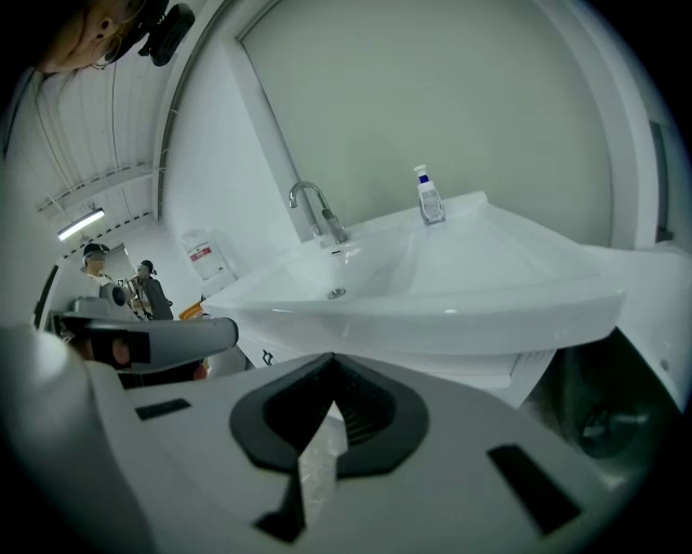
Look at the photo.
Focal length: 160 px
Can you tell me whether pixel (323,168) or pixel (413,180) is closer to the camera? Use a full sentence. -> Out of pixel (323,168) and pixel (413,180), closest to the camera is pixel (413,180).
i need the depth for pixel (393,172)
[mm] Use a full sentence. -> The depth of pixel (393,172) is 586 millimeters.
How far from the camera would you say pixel (470,158) is, in mm? Use a full sentence. -> Looking through the camera, pixel (470,158) is about 423 millimeters away.
How far into the scene is pixel (260,165), counting from the camera, in mm? Use a full sentence. -> Pixel (260,165) appears at a camera distance of 688 millimeters.
